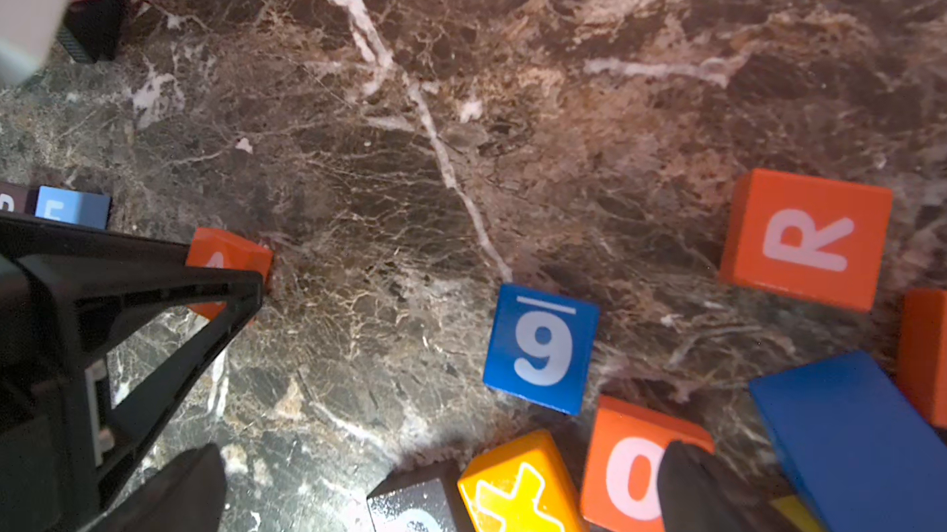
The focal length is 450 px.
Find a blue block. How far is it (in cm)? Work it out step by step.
Pixel: (876, 475)
Edge pixels: (812, 513), (923, 420)
Size in the image = √((923 - 812)² + (513 - 420)²) = 145 px
Actual size ≈ 3.3 cm
Distance = focal length · actual size / size in the image = 450 · 3.3 / 145 = 10.2 cm
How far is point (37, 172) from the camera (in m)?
0.242
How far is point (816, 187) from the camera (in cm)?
11.5
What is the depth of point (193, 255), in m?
0.179
